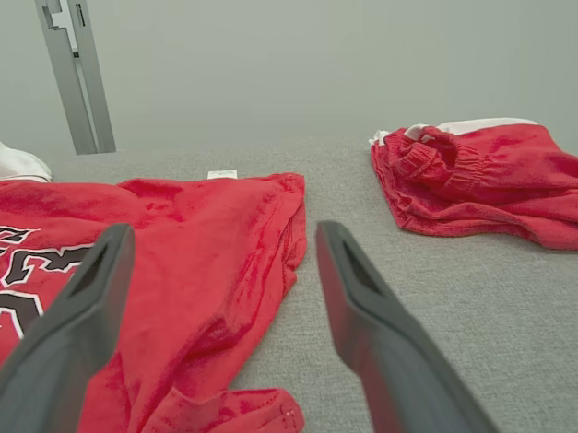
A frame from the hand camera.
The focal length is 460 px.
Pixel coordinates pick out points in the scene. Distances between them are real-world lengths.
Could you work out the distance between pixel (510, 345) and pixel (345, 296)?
0.217 m

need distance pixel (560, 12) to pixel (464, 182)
0.667 m

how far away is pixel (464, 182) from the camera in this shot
0.346 m

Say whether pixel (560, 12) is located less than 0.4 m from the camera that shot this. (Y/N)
N

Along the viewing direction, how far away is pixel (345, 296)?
0.091 m

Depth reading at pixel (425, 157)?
0.360 m

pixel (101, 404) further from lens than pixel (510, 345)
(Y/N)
N

